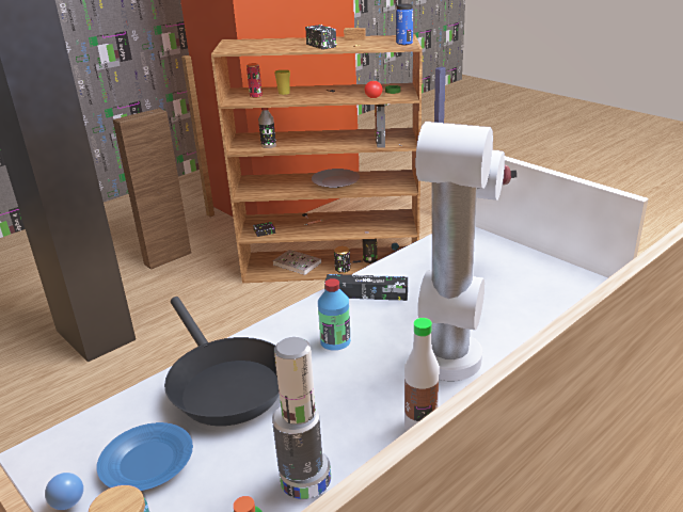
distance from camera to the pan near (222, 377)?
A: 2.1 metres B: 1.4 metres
B: 1.4 metres
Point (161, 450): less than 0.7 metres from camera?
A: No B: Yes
A: No
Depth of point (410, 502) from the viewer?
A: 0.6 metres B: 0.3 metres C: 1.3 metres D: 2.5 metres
A: 0.6 metres
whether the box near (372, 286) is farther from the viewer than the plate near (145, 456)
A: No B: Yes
B: Yes
